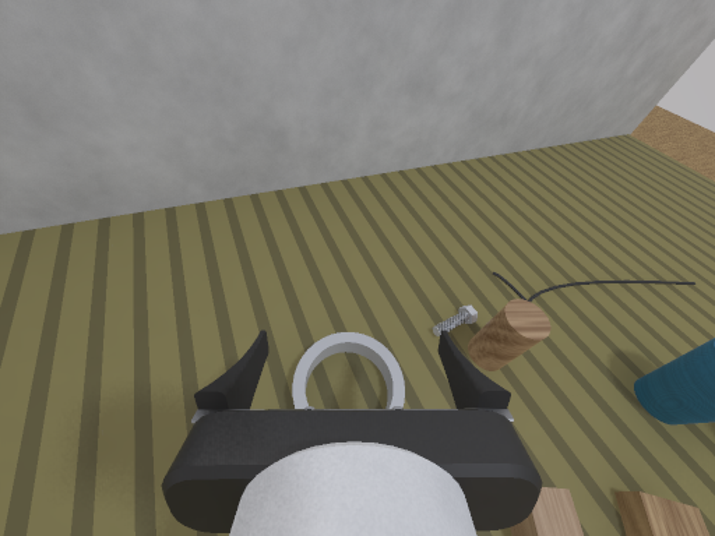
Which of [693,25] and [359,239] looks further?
[693,25]

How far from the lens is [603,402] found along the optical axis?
0.954 feet

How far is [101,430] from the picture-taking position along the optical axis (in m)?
0.22

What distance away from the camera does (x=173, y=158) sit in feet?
1.11

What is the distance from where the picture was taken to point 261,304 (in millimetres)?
310

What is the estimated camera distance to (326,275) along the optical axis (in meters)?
0.34

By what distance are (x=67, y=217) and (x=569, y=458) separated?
0.58 meters

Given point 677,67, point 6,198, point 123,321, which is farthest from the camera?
point 677,67

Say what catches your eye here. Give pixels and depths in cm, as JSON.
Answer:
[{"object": "bolt", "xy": [453, 323], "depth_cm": 31.0}, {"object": "cylinder", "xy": [509, 335], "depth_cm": 24.8}, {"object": "cup", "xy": [682, 388], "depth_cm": 25.8}, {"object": "cube", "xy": [550, 515], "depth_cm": 20.0}]

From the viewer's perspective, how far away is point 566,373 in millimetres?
305

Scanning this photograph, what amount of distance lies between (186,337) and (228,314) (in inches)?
1.64

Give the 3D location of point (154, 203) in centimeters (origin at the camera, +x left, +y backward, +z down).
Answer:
(26.0, -36.9, -8.3)

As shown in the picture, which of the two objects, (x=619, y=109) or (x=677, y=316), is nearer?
(x=677, y=316)

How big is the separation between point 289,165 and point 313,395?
1.004ft

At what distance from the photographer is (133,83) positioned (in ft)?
0.90

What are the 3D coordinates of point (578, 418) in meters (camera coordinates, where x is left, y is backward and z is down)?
(-0.214, -0.278, 0.145)

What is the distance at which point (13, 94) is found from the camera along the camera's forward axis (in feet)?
0.81

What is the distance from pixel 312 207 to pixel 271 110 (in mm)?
129
